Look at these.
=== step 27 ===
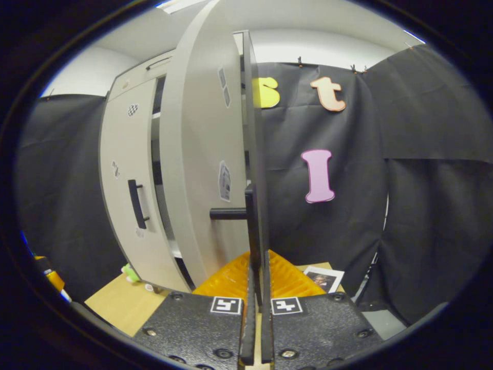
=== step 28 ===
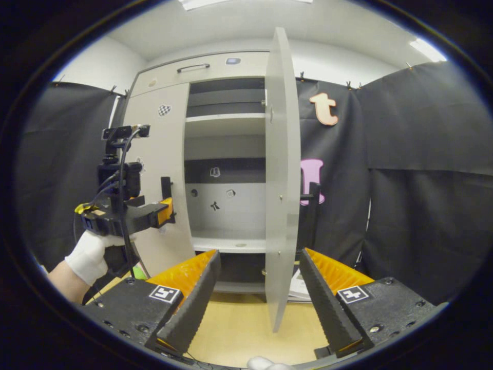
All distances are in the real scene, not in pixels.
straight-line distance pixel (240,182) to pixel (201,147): 27.0 centimeters
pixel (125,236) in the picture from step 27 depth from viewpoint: 41.9 centimeters
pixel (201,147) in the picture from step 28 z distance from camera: 75.3 centimeters
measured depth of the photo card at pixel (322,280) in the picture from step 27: 47.4 centimeters
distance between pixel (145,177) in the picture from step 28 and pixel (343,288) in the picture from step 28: 53.6 centimeters
